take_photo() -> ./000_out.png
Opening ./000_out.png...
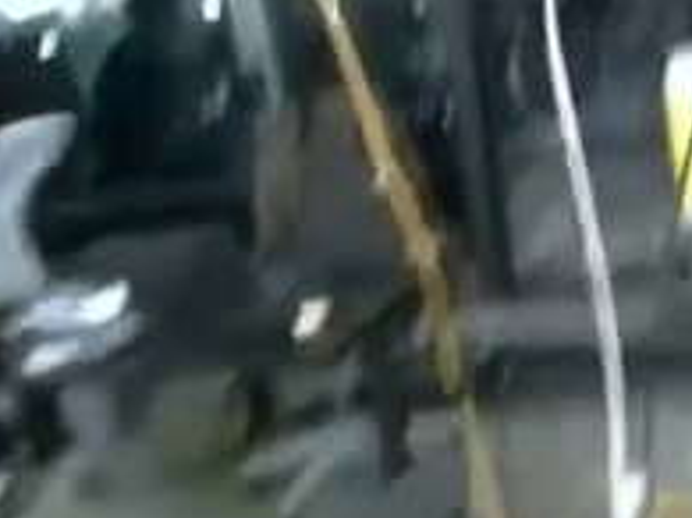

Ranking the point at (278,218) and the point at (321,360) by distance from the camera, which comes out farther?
point at (278,218)
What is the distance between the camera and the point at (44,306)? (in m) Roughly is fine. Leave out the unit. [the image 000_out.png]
2.7
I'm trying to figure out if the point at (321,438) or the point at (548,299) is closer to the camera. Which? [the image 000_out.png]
point at (548,299)
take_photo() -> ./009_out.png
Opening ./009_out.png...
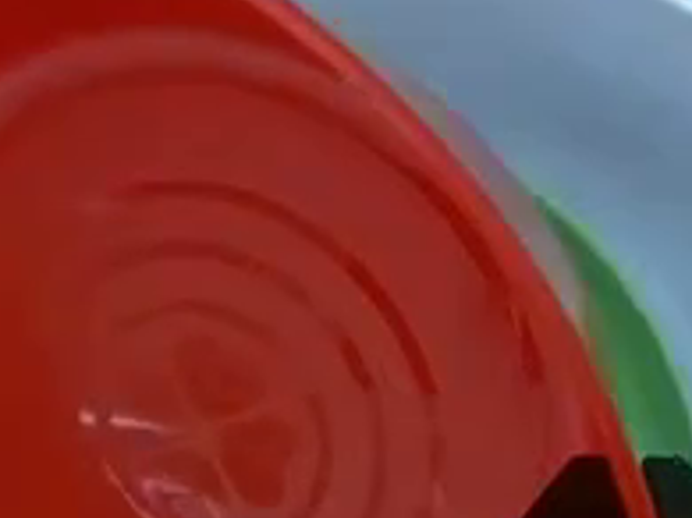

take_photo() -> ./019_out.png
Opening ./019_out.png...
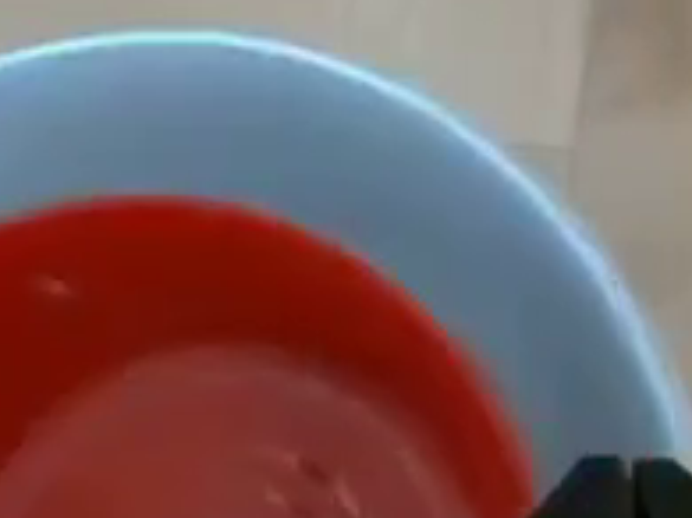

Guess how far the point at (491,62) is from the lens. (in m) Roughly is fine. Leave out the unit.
0.2
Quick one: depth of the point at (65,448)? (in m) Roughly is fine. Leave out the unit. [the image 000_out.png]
4.0
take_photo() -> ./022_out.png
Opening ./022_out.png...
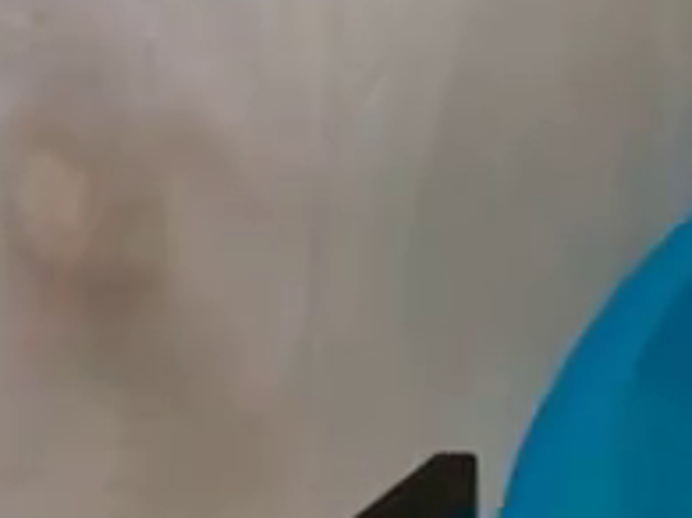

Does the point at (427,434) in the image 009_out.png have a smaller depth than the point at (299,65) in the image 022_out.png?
yes
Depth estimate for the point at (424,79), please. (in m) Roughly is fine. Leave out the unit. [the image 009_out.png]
0.2
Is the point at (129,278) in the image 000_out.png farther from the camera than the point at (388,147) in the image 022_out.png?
yes
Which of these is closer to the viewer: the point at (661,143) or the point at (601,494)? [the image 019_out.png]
point at (601,494)
